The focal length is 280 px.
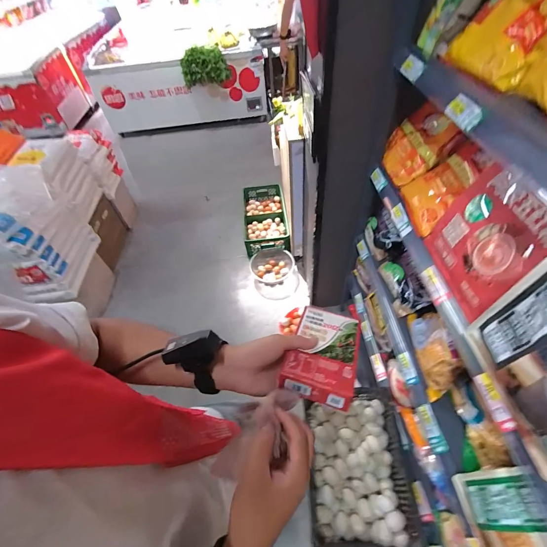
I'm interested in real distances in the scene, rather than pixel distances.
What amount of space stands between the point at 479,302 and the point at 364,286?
74.0 centimetres

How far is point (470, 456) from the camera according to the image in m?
0.705

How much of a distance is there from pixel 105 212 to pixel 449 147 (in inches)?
82.36

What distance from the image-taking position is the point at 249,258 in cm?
198.4

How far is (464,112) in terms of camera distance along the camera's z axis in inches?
19.91

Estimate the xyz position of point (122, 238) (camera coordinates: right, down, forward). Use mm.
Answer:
(-1163, -271, 2179)

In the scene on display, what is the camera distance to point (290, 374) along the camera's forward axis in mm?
380

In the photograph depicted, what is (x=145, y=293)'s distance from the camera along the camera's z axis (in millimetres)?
2062

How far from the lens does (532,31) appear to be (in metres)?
0.462

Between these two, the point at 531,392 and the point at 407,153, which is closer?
the point at 531,392

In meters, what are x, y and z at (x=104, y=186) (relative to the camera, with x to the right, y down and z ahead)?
(-1.267, -0.653, 2.124)

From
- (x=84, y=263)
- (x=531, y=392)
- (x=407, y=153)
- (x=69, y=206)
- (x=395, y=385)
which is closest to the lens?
(x=531, y=392)

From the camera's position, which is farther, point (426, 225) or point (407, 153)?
point (407, 153)

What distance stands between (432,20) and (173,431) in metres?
0.912

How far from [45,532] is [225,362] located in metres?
0.224

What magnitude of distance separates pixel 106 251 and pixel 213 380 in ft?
6.632

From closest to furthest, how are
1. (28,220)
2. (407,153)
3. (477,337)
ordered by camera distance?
(477,337)
(407,153)
(28,220)

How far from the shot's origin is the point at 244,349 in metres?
0.390

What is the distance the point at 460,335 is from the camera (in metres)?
0.739

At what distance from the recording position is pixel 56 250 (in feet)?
4.607

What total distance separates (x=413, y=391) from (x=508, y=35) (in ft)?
3.124

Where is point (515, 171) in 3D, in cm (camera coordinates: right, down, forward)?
(43.6, -18.4, 51.1)

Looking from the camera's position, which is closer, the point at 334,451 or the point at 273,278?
the point at 334,451
